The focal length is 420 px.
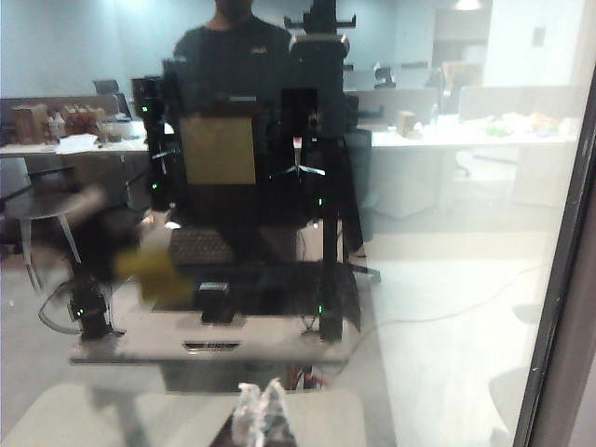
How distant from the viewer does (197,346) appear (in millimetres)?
1073

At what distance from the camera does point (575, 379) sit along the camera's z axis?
0.316 meters

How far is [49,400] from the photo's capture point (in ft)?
3.107

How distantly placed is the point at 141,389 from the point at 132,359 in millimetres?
97

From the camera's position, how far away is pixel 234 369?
1.030 metres

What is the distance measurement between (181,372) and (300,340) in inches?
11.79

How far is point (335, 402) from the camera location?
0.931m

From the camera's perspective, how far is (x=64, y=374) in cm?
102.3

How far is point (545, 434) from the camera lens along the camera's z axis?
359 millimetres

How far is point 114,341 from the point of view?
3.616 ft

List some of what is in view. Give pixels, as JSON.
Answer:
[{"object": "glass", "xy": [447, 280]}]

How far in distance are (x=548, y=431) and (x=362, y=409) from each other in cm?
61.1

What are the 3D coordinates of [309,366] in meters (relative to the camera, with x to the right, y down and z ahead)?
(0.015, 0.349, 1.026)

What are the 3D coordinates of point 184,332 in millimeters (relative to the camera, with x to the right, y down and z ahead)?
(-313, 293, 1120)

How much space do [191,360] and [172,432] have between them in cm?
20.1
